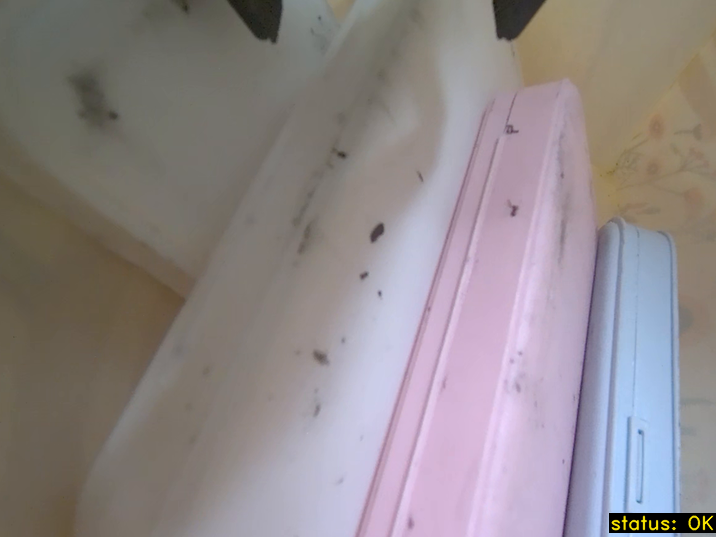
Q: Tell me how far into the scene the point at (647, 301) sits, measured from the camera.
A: 15.8 cm.
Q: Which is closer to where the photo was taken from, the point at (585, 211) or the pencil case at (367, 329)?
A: The pencil case at (367, 329).
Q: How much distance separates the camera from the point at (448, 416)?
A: 9.7 cm.
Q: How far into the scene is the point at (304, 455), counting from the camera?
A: 8.2 cm.
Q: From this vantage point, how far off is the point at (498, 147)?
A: 13.5 cm.
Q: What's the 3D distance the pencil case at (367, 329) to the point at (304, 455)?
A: 2.7 cm.
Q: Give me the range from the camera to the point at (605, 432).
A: 13.6 cm.
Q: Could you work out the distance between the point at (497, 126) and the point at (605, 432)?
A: 10.5 cm.
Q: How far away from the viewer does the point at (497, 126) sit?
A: 14.1 cm.
